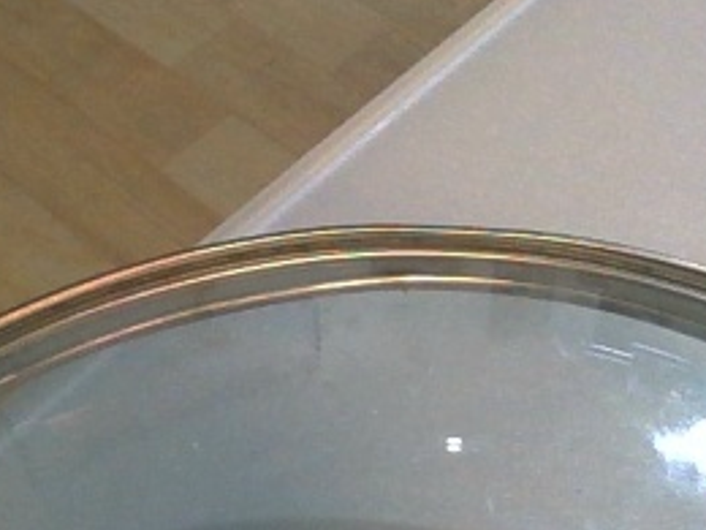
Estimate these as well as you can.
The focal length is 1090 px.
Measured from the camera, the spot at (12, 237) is 1.238 m away.
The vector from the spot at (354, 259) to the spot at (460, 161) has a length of 0.079 m.
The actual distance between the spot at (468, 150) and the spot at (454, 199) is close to 0.016 m.
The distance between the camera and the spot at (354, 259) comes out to 0.174 m.
